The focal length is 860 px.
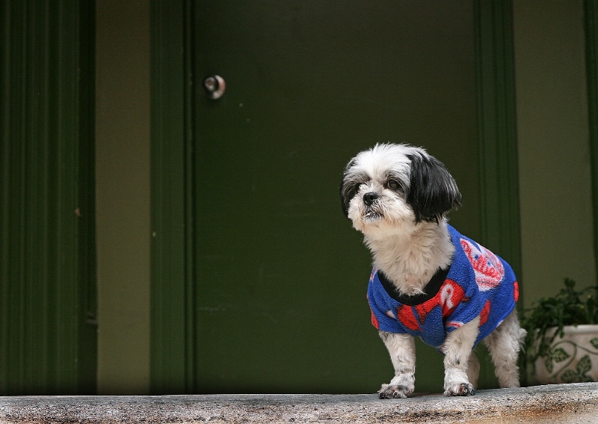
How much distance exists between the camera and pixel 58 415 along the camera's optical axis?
249cm

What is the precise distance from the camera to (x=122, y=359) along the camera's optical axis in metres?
4.40

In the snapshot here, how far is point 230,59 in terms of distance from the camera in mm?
4543

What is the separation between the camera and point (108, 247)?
14.6 feet

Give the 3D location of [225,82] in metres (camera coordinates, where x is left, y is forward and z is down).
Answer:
(0.39, 4.54, -0.68)

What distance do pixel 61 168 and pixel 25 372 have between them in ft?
3.25

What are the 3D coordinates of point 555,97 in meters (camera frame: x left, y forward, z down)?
(-1.31, 4.42, -0.59)

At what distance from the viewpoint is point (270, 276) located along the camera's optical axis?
4.47 m

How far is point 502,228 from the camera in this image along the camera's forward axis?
434 centimetres

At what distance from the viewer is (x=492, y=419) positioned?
239 centimetres

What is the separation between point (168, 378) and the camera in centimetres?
437

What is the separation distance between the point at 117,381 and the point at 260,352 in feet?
2.41

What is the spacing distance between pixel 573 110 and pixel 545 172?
0.36 metres

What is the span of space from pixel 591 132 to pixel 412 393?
2170mm

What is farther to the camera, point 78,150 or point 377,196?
point 78,150

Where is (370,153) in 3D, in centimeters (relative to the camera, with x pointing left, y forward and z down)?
(-23, 279, -19)

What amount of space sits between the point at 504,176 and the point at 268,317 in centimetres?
140

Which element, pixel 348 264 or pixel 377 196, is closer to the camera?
pixel 377 196

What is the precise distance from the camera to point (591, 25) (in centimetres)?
433

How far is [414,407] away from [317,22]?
260cm
